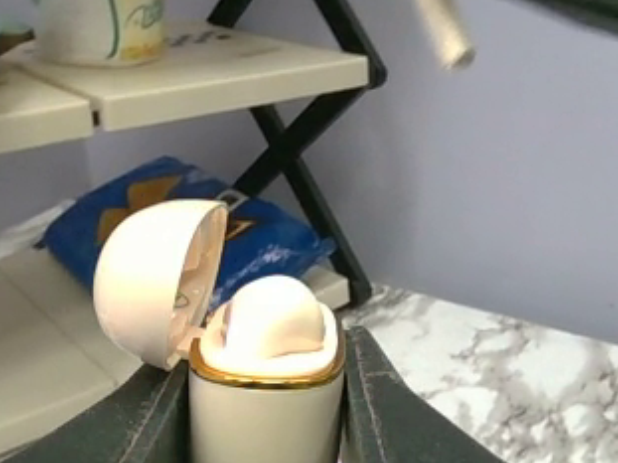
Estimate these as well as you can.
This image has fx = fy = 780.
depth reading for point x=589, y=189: 69.7 cm.
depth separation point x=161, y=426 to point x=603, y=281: 62.6 cm.
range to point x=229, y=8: 74.5 cm.
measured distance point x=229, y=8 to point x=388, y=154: 20.7 cm.
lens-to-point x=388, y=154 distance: 77.6 cm.
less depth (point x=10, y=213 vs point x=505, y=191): Point x=505, y=191.
